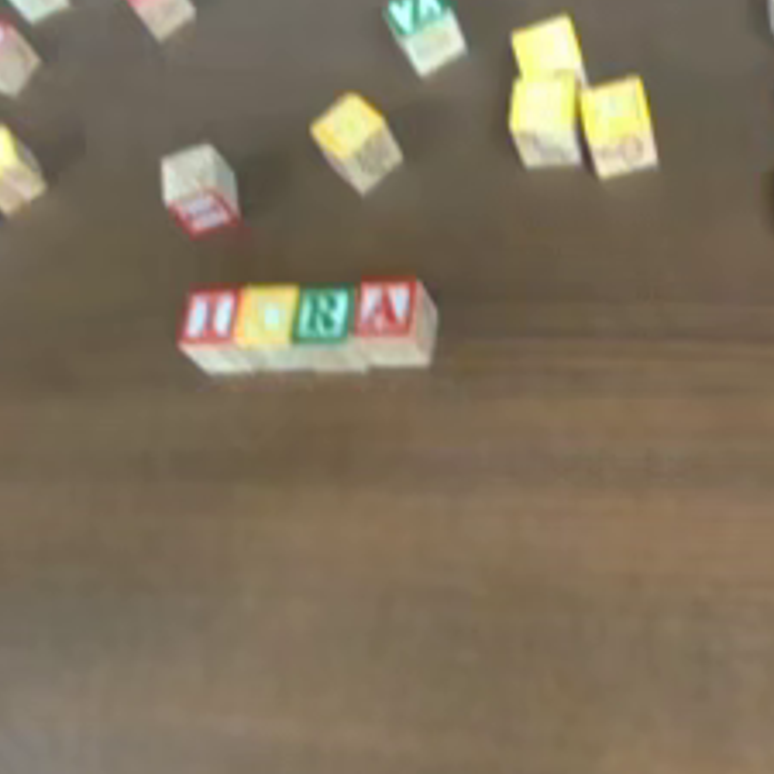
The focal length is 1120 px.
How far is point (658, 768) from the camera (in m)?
0.429
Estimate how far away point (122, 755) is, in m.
0.494
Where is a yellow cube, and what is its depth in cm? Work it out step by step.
Pixel: (614, 108)
Endpoints: (608, 85), (629, 169)
Size in pixels = √((629 − 608)² + (169 − 85)²) = 87 px
Real size ≈ 4.0 cm
Distance from the camera = focal length × real size ÷ size in pixels = 1120 × 4.0 ÷ 87 = 51.5 cm
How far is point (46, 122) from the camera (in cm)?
68.4
